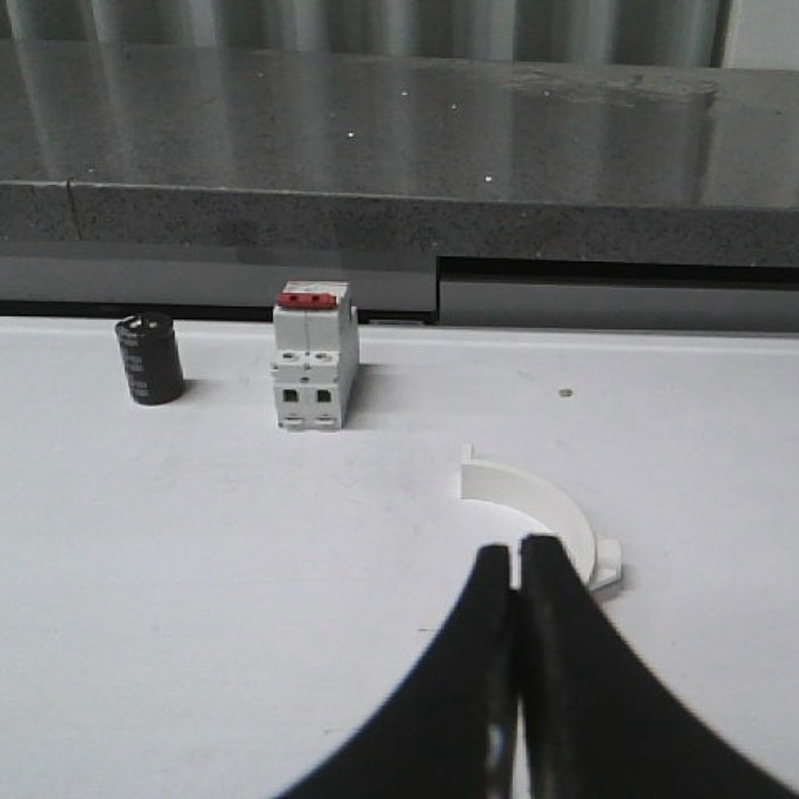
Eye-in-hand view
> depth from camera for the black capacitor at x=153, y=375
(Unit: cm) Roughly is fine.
Looks like 47 cm.
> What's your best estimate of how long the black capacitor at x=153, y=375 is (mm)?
That's around 52 mm.
